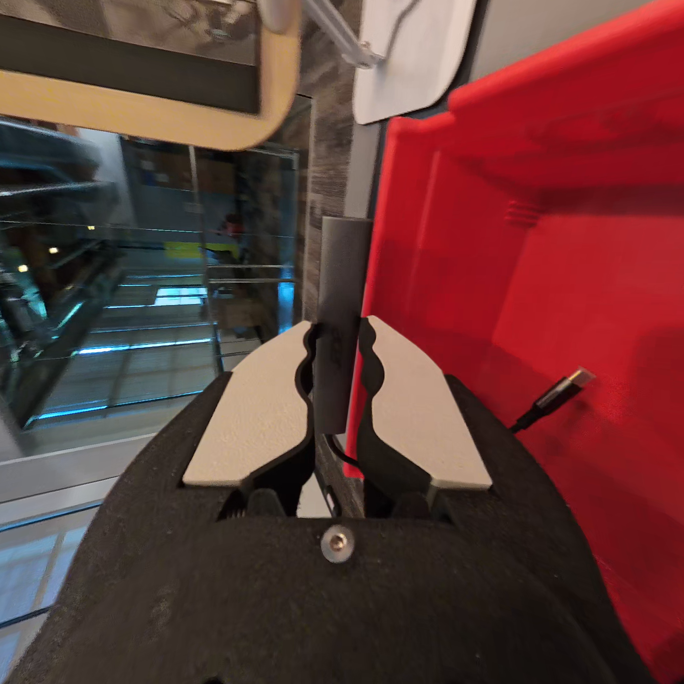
| farther one between the metal plug at (555, 398) and the dark grey hub at (338, 281) | metal plug |
| distance from camera to the red bin at (537, 259) (millimetres) | 171 |
| the spot at (583, 223) depth estimate (millimetres) | 149 |
| the spot at (471, 652) depth from viewpoint (millimetres) | 39 |
| dist the red bin at (537, 259) to the metal plug at (555, 398) (millimetres) | 82 |
